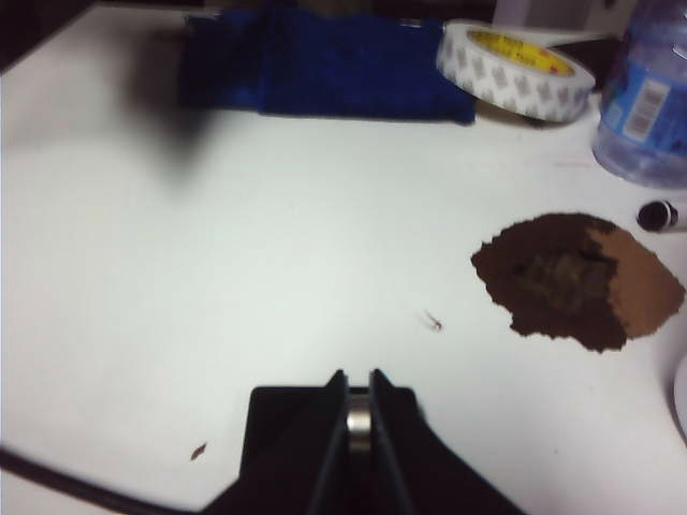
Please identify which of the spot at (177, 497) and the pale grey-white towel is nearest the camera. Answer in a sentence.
This photo doesn't show any pale grey-white towel.

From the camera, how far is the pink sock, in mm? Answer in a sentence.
I don't see any pink sock in this image.

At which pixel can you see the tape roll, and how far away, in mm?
(515, 65), 319 millimetres

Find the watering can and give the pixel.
I can't answer that: there isn't a watering can in the photo.

